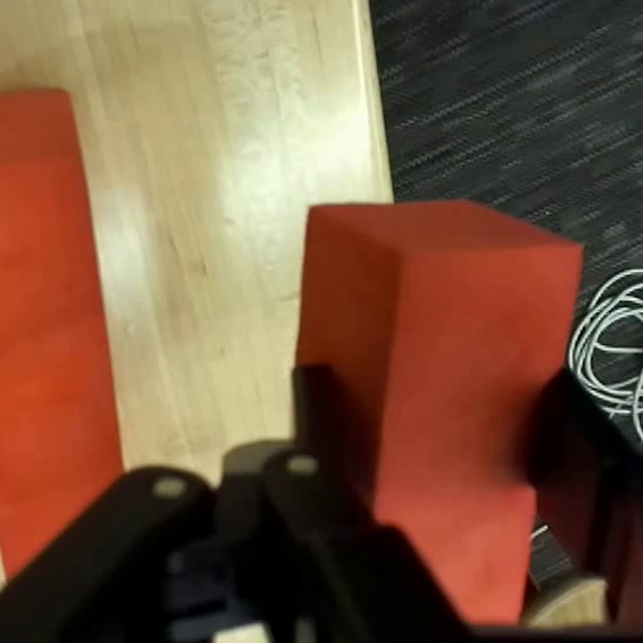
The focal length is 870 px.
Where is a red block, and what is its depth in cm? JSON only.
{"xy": [459, 377], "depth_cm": 14.9}
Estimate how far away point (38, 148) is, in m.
0.20
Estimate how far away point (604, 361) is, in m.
1.68
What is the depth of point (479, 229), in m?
0.16
